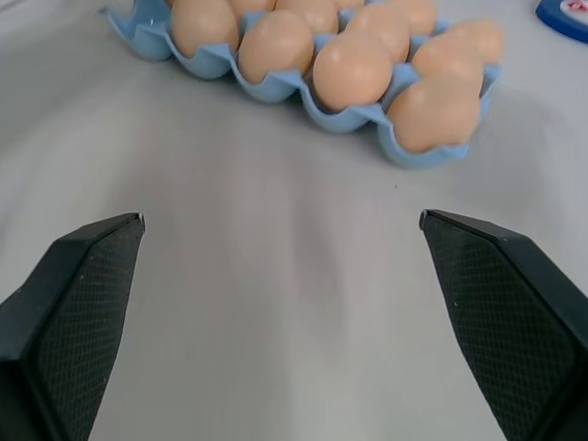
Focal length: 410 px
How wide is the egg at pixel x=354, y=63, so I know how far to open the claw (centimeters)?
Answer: Just about 4.3 cm.
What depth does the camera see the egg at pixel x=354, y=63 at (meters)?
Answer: It's 0.213 m away.
